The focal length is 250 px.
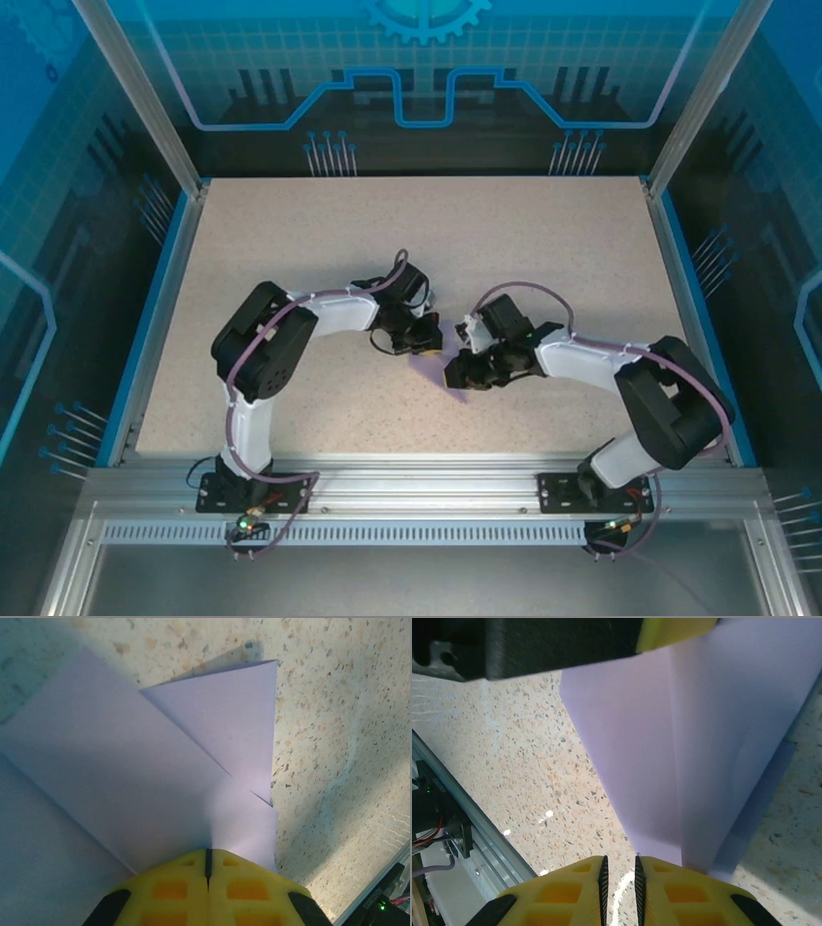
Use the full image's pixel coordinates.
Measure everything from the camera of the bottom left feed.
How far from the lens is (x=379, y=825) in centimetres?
23.8

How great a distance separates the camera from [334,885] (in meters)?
0.220

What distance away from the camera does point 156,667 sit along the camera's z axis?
2.26 inches

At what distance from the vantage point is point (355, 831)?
0.650 ft

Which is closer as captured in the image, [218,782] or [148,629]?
[148,629]

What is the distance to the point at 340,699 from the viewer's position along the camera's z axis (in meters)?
0.110

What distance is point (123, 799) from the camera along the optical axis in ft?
0.213

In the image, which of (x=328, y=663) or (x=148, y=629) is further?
(x=328, y=663)

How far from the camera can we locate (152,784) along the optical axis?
6.8 cm

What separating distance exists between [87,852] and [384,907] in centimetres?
41.9

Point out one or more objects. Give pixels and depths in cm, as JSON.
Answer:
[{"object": "paper", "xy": [128, 778], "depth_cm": 6.3}]

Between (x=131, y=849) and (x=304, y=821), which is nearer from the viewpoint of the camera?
(x=131, y=849)

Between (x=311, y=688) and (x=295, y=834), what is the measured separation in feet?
0.250

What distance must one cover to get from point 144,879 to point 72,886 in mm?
19

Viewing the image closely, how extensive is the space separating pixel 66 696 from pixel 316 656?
83mm

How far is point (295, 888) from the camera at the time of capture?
63 millimetres

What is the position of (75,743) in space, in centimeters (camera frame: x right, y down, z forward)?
(-2.8, -0.6, 5.3)

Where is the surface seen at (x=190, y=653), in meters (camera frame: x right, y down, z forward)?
(-0.004, -0.029, 0.061)
